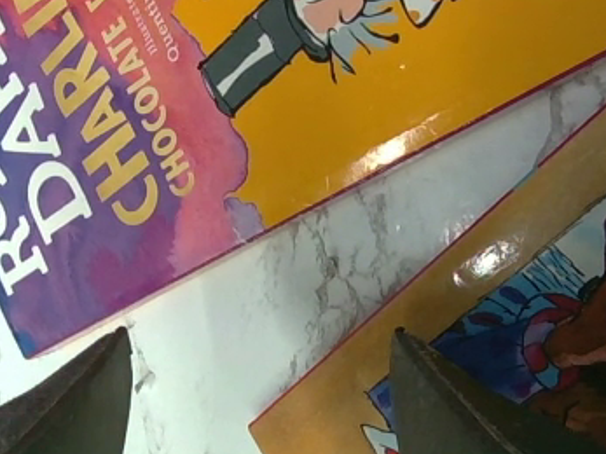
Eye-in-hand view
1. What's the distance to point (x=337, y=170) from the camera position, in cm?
15.1 cm.
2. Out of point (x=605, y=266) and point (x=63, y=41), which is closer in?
Point (x=605, y=266).
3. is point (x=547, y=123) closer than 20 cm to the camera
Yes.
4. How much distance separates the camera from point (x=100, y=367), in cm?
11.9 cm.
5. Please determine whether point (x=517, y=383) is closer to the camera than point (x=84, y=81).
Yes.
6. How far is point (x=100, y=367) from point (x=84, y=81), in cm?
9.5 cm.
